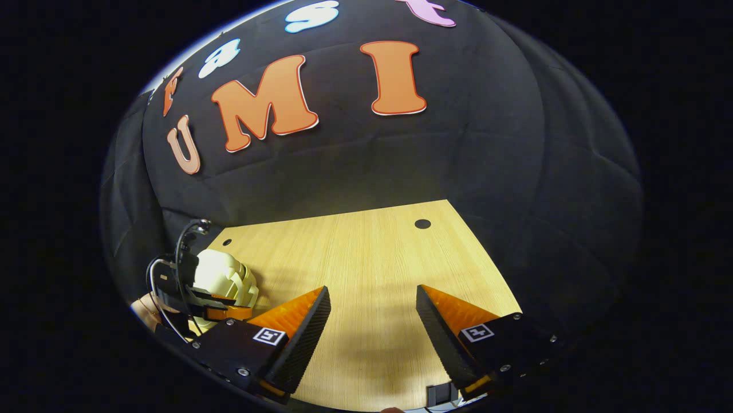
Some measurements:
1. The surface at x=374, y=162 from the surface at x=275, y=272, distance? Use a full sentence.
The vector from the surface at x=374, y=162 to the surface at x=275, y=272 has a length of 51.0 cm.
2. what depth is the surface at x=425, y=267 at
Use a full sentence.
From where the picture was taken, the surface at x=425, y=267 is about 45.0 cm away.
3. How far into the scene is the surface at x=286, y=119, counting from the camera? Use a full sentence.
In this image, the depth of the surface at x=286, y=119 is roughly 45.1 cm.
